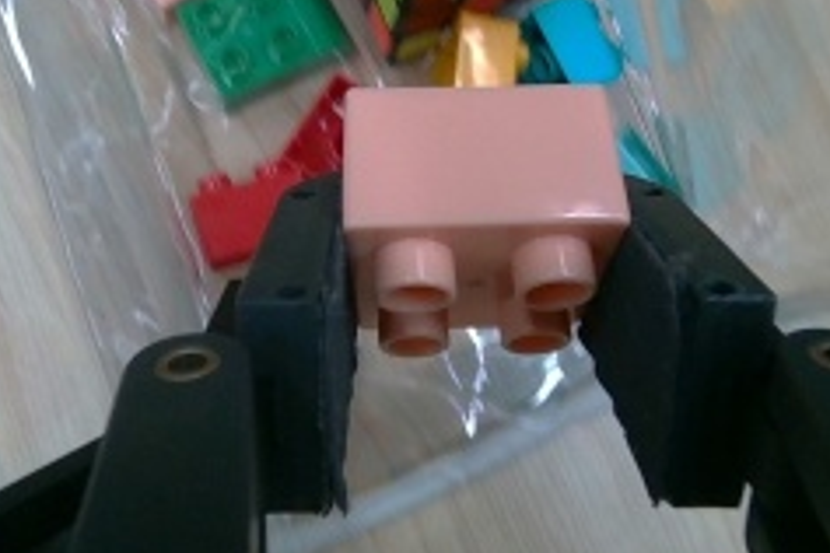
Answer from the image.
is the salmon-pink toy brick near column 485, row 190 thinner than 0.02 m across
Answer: no
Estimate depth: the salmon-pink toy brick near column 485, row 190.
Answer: roughly 0.086 m
